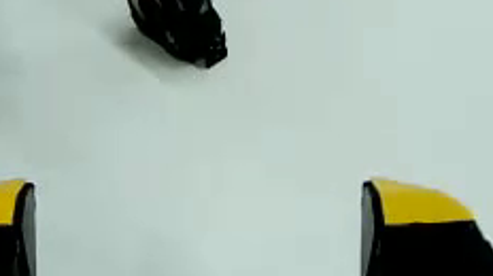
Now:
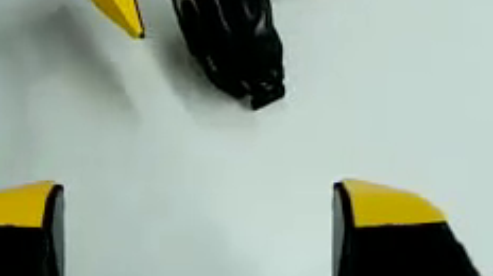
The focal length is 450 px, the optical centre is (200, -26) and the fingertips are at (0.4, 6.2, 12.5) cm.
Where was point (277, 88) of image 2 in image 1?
[221, 50]
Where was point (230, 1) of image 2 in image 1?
out of view
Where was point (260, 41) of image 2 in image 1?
[204, 17]
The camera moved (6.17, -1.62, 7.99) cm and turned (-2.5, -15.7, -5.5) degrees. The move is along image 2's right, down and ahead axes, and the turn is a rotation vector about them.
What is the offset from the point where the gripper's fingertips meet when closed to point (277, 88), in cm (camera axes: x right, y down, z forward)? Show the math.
Match in image 1: (221, 50)
Lens distortion: small
With the camera's turn undone = (221, 50) rotated by (2.5, 15.7, 5.5) degrees = (342, 41)
Disparity in x = 342 - 277 = 65 px
Pixels from centre = 342 - 200 = 142 px
Depth = (focal length * move right - pixels from centre * move ahead) / disparity = (450 * 6.17 - 142 * 7.99) / 65 = (2776.5 - 1134.58) / 65 = 1641.92 / 65 = 25.3 cm
Right of the camera: about 4.5 cm
Down from the camera: about 6.7 cm
Offset = (right, down, depth) - fingertips = (4.5, 6.7, 25.3) - (0.4, 6.2, 12.5) = (4.1, 0.5, 12.8) cm
If I closed now, would that point be between the fingertips? no
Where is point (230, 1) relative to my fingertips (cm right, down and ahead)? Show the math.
Match in image 1: out of view, so can't triangulate
Estimated depth: about 25.0 cm
Right of the camera = (x - centre x) * depth / focal length = (230 - 200) * 25.0 / 450 = 1.7 cm
Down from the camera = (y - centre y) * depth / focal length = (1 - (-26)) * 25.0 / 450 = 1.5 cm
Offset = (right, down, depth) - fingertips = (1.7, 1.5, 25.0) - (0.4, 6.2, 12.5) = (1.3, -4.7, 12.5) cm
If I closed now, would that point be between the fingertips? no
